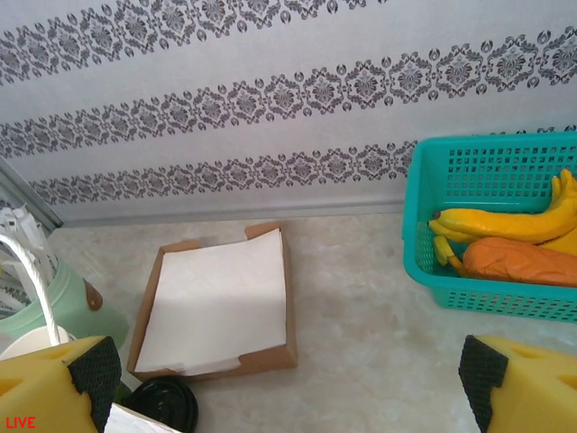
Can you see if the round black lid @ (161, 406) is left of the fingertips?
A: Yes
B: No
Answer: A
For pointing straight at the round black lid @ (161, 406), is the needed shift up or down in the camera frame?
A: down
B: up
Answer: A
